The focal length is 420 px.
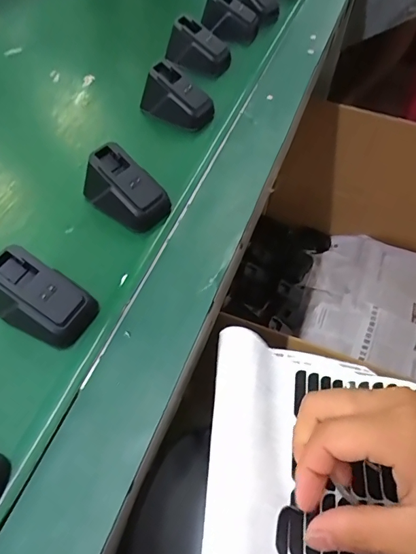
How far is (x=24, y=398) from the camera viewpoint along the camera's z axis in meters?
0.262

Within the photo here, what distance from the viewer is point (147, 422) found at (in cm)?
24.4

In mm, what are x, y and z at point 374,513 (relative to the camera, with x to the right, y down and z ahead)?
(83, 118, 207)

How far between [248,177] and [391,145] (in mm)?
469

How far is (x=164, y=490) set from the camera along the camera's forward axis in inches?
9.56

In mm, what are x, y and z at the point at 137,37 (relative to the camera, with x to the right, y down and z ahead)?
(-193, -656, 1143)

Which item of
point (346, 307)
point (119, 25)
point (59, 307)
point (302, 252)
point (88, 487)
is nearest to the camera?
point (88, 487)

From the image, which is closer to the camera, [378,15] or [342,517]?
[342,517]

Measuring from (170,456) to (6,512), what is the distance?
0.092m

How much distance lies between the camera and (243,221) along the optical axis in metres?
0.337

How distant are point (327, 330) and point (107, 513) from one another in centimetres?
60.7

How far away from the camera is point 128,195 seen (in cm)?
32.3

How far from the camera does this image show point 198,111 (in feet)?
1.324

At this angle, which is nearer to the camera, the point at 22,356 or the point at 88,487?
the point at 88,487

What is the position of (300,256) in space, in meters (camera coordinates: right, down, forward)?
(0.194, -0.044, 0.881)

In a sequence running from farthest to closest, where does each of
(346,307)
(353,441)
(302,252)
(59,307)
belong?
(302,252) → (346,307) → (59,307) → (353,441)

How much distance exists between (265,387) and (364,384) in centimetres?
7.5

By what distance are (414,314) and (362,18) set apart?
61.6 cm

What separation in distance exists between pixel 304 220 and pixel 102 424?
2.506 feet

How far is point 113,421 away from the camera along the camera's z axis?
24.3cm

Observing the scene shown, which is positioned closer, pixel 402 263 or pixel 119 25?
pixel 402 263

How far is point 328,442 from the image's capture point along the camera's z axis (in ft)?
0.703

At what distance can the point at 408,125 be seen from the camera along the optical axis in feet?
2.235
